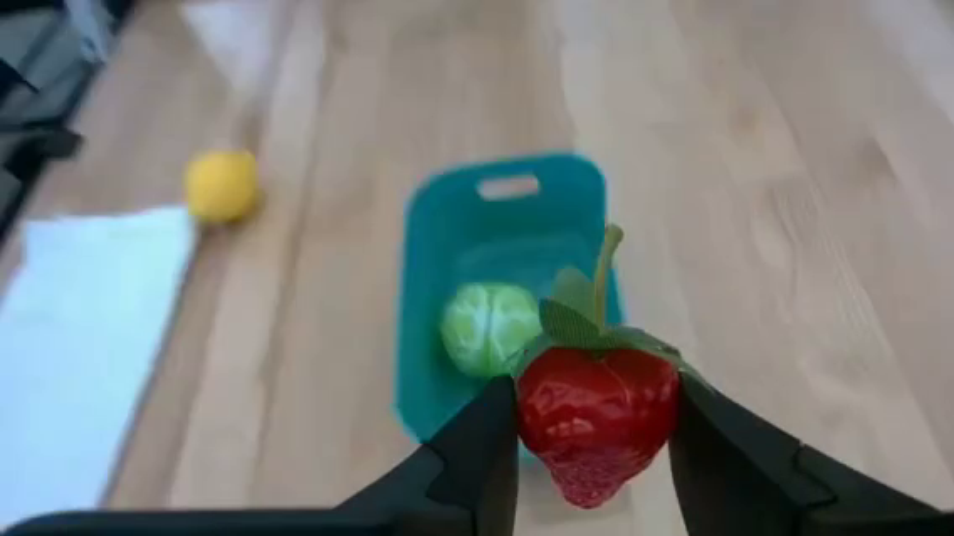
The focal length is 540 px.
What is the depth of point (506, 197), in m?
0.294
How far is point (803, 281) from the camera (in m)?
0.280
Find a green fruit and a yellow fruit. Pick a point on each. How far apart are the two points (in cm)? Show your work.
Green fruit: at (491, 325), depth ≈ 24.7 cm
Yellow fruit: at (222, 170), depth ≈ 32.6 cm
Offset across the image ≈ 19.2 cm
Depth offset = 32.6 − 24.7 = 7.9 cm
Total distance = √(offset across the image² + depth offset²) = √(19.2² + 7.9²) = 20.8 cm
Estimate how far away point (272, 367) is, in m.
0.291
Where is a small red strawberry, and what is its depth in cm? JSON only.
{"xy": [598, 378], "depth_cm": 9.0}
